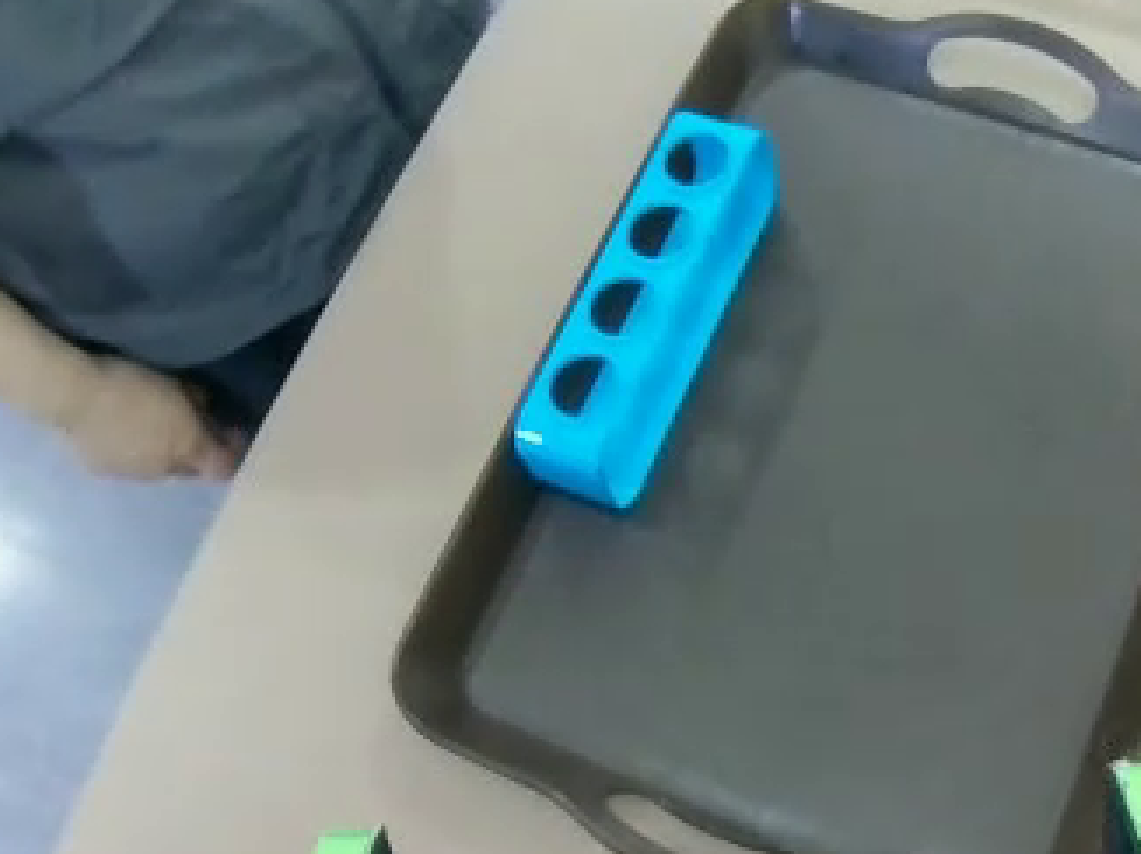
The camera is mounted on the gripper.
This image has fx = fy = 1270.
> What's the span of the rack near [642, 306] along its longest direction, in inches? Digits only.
6.8
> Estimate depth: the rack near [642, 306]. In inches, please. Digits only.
20.0
